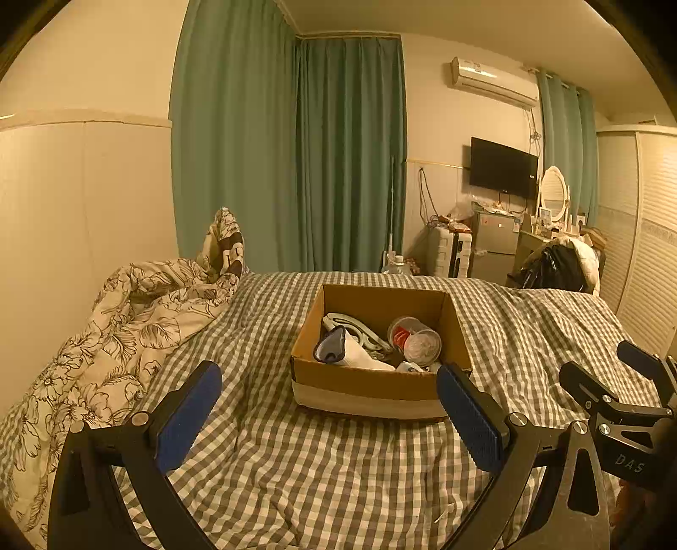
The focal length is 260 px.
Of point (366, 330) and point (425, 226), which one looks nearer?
point (366, 330)

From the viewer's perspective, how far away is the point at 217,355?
1.325 feet

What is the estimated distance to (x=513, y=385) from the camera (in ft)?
1.07

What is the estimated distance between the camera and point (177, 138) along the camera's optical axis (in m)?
0.64

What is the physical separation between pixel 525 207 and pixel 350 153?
1713 millimetres

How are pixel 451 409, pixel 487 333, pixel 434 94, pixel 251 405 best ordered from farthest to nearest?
pixel 434 94
pixel 487 333
pixel 251 405
pixel 451 409

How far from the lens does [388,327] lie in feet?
1.43

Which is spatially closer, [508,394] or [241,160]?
[508,394]

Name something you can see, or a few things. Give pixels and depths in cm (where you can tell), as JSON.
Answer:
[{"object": "open cardboard box", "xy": [364, 383], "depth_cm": 28.0}, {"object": "TV", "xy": [504, 167], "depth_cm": 172.2}, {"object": "checked bed cover", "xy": [296, 466], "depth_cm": 25.6}, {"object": "crumpled floral quilt", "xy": [123, 322], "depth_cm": 41.4}, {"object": "louvred wardrobe", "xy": [652, 254]}]

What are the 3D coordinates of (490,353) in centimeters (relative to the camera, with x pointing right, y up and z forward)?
(28.5, -11.2, 38.3)

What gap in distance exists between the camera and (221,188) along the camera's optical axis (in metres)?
1.01

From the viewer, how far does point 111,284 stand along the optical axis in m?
0.40

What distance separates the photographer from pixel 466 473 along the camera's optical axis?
214 millimetres

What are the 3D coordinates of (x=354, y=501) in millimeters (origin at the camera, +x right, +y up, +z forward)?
(30, -237, 218)

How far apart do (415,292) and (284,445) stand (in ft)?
1.02

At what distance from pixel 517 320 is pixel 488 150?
6.647 ft

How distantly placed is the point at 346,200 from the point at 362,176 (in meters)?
0.26

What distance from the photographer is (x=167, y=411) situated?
0.222ft
